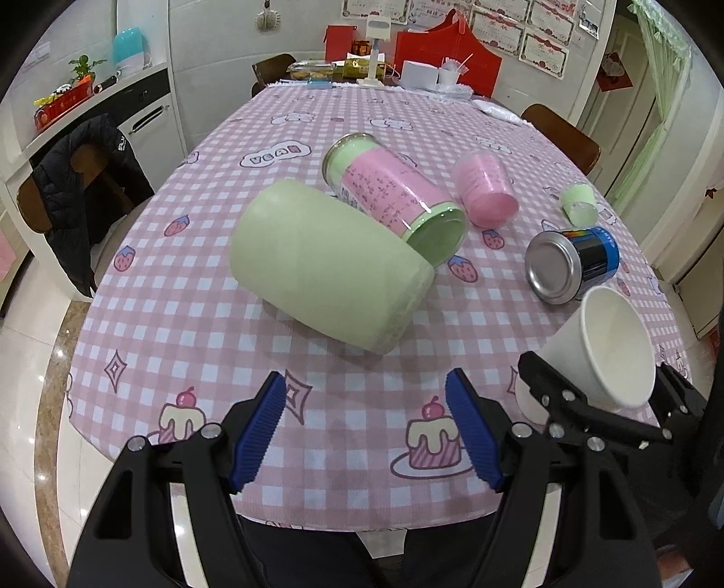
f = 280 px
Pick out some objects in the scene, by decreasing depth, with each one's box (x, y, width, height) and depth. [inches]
white tissue box: [400, 60, 39, 30], 26.1 in
brown chair: [522, 104, 79, 71], 23.1 in
light green cup: [560, 184, 39, 44], 11.4 in
pink cup: [452, 151, 67, 78], 9.4 in
pink green can: [322, 133, 145, 134], 7.8 in
blue black can: [525, 227, 95, 78], 7.4 in
light green cup: [229, 180, 206, 175], 5.3 in

